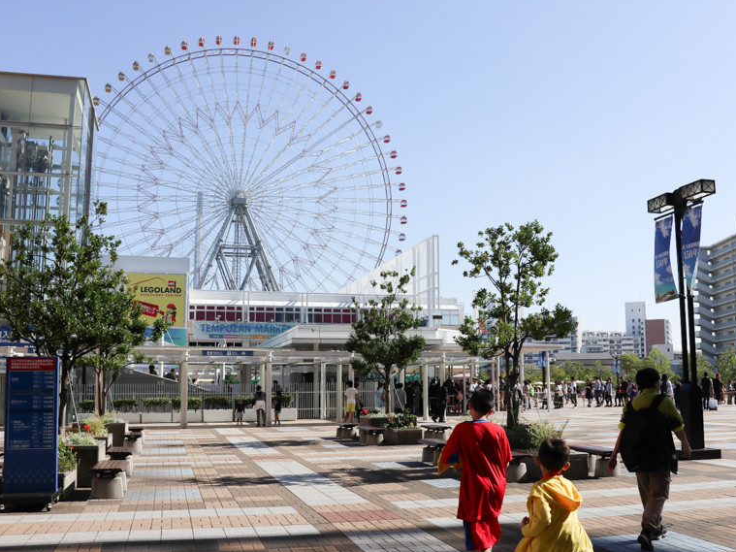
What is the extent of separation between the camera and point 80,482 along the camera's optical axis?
12023mm

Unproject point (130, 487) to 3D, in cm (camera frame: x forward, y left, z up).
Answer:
(1214, 370, -330)

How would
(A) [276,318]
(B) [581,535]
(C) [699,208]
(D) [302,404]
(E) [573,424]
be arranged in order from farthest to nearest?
(A) [276,318], (D) [302,404], (E) [573,424], (C) [699,208], (B) [581,535]

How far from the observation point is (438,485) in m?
11.9

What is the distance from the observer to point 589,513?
9.12m

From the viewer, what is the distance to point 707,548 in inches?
279

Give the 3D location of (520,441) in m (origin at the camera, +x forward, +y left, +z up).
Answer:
(13.91, -2.79, -3.03)

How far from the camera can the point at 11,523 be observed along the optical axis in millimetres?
9024

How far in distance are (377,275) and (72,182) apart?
33687mm

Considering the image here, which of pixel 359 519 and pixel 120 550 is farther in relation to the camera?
pixel 359 519

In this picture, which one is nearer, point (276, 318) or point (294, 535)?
point (294, 535)

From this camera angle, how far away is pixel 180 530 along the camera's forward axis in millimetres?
8467

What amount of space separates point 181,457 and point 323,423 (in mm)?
13778

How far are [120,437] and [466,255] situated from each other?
1114cm

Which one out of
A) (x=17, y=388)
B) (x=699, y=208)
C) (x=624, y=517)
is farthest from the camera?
(x=699, y=208)

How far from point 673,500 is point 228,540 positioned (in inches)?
227

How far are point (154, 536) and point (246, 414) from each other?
2490 centimetres

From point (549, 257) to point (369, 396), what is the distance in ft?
75.7

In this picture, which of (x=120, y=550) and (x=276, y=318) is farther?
(x=276, y=318)

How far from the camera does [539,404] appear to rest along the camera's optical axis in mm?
53476

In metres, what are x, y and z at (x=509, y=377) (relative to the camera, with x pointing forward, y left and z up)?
(15.08, -2.81, -2.02)

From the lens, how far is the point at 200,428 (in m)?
28.9

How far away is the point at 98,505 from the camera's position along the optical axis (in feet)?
33.8
